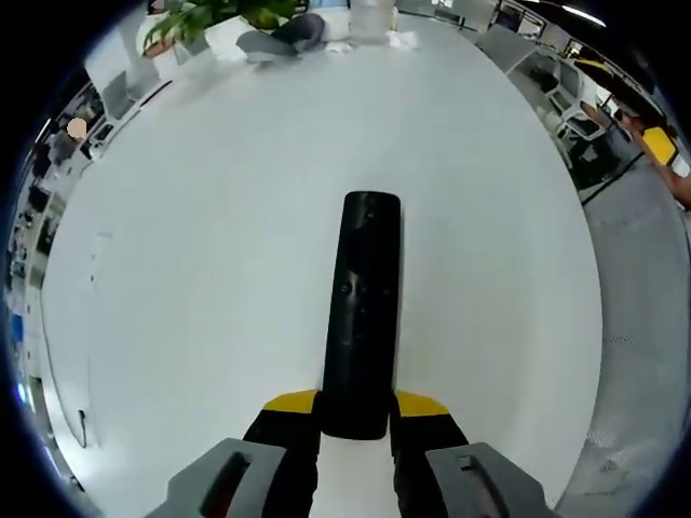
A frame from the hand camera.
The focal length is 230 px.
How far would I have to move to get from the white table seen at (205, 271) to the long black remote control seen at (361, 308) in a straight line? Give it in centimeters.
It comes to 11.7 centimeters.
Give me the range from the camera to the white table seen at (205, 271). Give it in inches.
Depth: 5.5 inches.
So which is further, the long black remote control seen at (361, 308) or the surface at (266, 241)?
The surface at (266, 241) is further.
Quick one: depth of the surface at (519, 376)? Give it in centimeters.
Close to 12.3 centimeters.
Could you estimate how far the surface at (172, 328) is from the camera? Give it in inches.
It's about 5.0 inches away.
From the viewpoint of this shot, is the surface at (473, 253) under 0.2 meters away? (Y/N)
Y
